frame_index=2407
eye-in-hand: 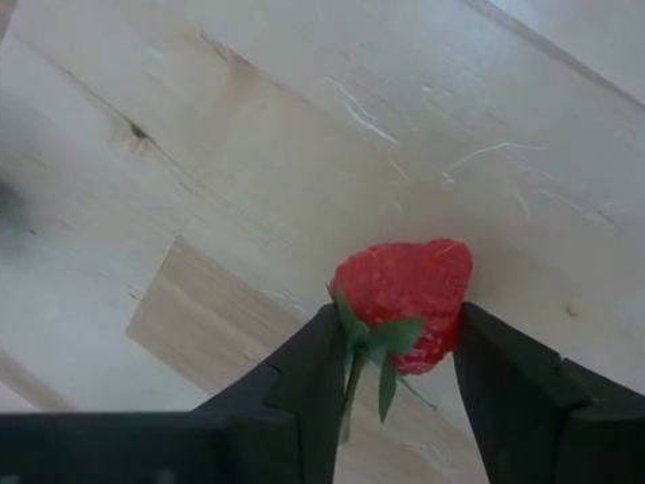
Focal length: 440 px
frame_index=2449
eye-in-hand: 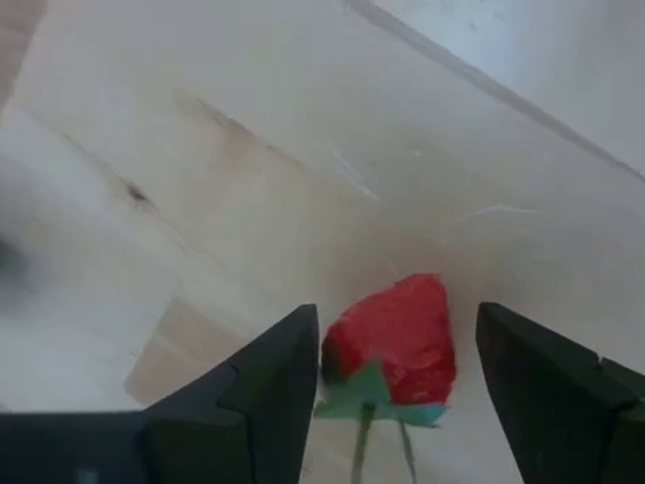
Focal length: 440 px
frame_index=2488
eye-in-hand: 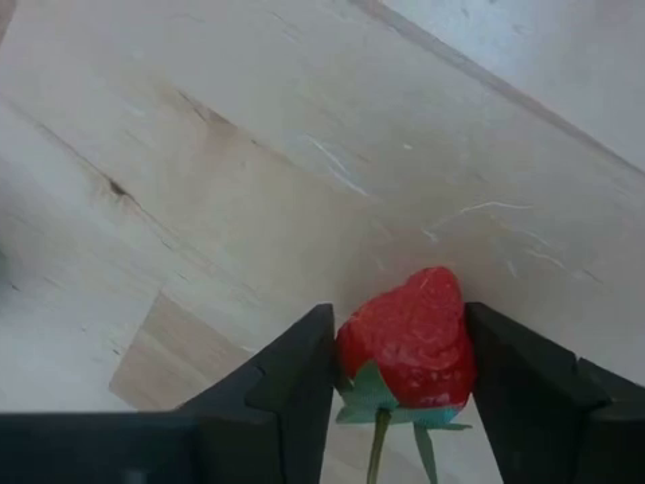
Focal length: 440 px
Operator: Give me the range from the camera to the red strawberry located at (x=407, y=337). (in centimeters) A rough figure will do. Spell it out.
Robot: Nine centimetres
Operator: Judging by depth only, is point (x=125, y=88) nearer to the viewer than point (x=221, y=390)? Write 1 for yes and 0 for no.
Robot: 0
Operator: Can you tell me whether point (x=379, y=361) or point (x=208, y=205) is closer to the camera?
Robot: Point (x=379, y=361)
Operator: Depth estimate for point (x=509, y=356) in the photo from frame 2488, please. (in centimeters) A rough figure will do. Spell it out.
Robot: Eight centimetres
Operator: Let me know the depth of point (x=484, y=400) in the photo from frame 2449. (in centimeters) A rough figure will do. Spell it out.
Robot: Eleven centimetres
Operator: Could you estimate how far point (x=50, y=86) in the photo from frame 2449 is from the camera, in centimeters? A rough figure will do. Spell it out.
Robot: Thirteen centimetres
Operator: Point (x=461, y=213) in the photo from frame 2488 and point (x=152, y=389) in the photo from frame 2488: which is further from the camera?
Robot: Point (x=152, y=389) in the photo from frame 2488
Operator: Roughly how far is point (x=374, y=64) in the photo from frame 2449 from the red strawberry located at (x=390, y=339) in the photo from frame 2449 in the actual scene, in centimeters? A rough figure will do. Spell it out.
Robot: Seven centimetres
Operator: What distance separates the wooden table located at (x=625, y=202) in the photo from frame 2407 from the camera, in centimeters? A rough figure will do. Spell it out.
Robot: Ten centimetres
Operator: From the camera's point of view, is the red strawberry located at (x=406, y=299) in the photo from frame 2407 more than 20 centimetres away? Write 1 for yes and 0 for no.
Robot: 0
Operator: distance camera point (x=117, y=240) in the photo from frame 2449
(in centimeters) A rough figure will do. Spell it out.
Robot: Thirteen centimetres
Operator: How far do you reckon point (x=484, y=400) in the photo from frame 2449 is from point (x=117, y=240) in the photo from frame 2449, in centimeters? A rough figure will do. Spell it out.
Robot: Eleven centimetres
